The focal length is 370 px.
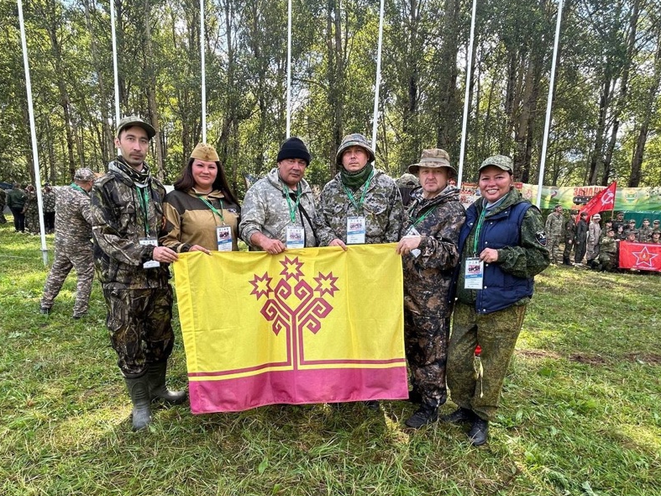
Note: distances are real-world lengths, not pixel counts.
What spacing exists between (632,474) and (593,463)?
23 cm

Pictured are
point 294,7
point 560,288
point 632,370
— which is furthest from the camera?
point 294,7

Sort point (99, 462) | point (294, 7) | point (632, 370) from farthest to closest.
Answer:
1. point (294, 7)
2. point (632, 370)
3. point (99, 462)

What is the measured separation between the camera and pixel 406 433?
9.90 ft

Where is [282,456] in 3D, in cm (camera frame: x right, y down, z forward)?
(-36, 153, 270)

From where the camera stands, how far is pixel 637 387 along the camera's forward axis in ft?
13.4

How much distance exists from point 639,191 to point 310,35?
17.9 metres

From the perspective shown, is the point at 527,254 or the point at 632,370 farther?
the point at 632,370

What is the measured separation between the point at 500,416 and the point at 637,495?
1006 mm

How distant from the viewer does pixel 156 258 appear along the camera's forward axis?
105 inches

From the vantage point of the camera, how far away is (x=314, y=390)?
2.88 m

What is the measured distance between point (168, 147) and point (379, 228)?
32.0 meters

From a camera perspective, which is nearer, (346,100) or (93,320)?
(93,320)

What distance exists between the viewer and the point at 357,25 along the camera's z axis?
56.8 feet

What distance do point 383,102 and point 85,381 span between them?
62.0 feet

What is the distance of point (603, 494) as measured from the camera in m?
2.50

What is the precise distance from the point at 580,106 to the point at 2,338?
23.4 m

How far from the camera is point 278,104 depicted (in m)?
19.8

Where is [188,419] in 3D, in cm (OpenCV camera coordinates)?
(-119, 144, 304)

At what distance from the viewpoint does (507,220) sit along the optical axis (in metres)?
2.75

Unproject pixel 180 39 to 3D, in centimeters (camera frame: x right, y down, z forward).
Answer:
(-1057, -1464, 2551)

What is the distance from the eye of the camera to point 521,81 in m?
17.5

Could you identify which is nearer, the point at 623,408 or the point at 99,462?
the point at 99,462
